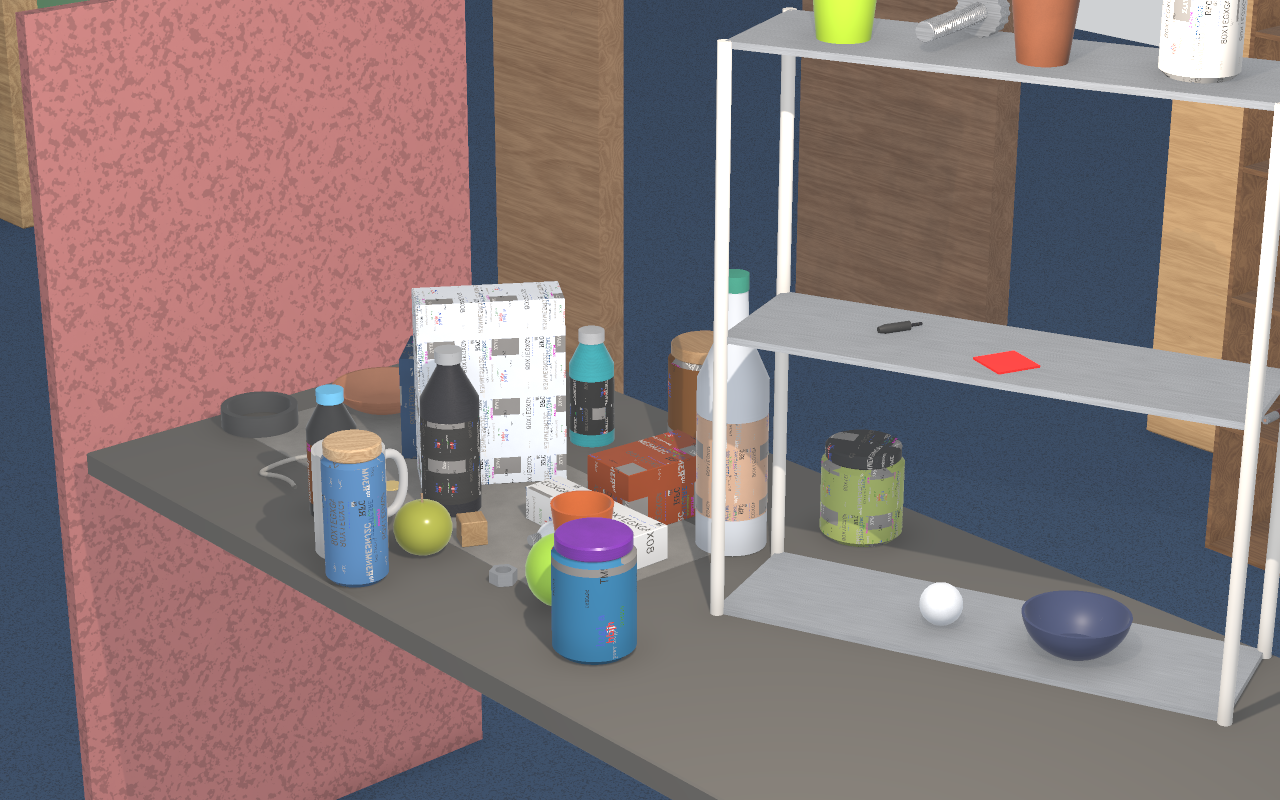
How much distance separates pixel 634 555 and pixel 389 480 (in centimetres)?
52.0

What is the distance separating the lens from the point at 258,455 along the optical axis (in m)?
2.933

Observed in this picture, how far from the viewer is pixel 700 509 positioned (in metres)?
2.673

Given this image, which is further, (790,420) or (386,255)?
(790,420)

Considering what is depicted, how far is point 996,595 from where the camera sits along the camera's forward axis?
101.16 inches

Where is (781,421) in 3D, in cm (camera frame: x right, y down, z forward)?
(14.6, 2.2, 261.1)

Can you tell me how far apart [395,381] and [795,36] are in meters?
0.939

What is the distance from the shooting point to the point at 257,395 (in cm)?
304.9

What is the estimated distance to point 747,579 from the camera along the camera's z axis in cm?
260.4

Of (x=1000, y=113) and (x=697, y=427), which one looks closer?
(x=697, y=427)

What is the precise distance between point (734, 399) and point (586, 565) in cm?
30.0

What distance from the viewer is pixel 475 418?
2742 mm

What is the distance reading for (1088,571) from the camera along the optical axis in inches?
160.83

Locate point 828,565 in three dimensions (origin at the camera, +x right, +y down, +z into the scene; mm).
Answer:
(196, 172, 2636)

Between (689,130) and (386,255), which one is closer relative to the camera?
(386,255)

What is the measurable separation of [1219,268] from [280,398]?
2.023 m

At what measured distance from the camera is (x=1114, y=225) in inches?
230.05
